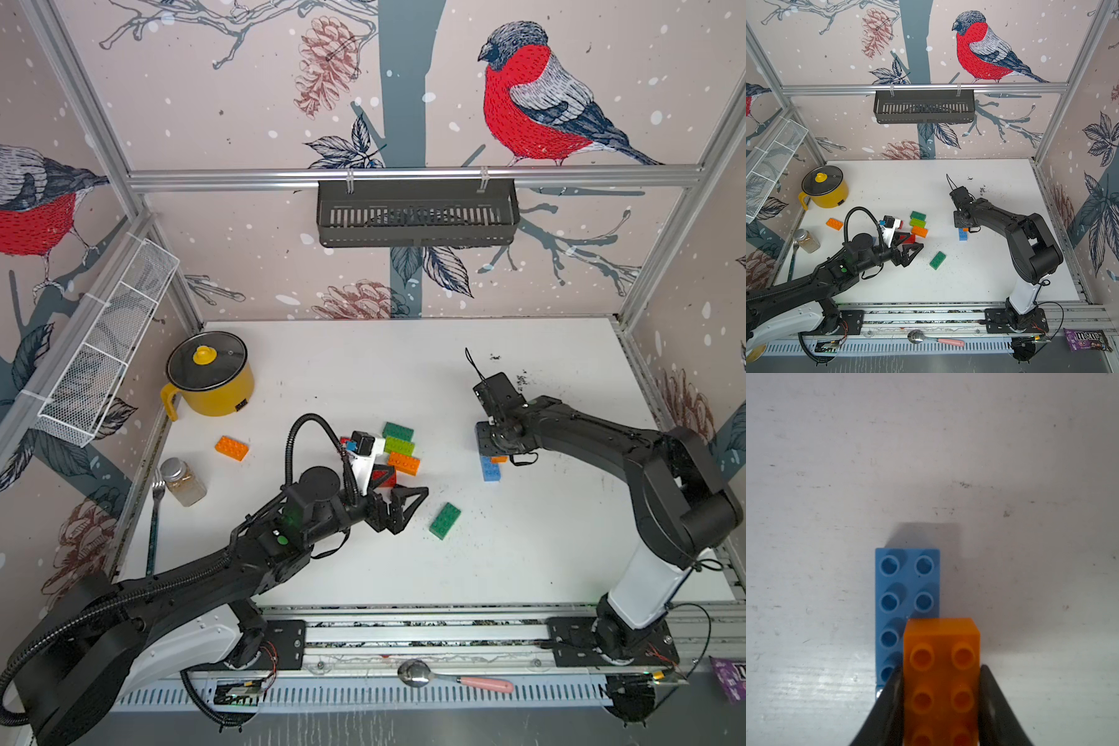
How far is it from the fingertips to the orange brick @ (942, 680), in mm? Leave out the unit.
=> 11
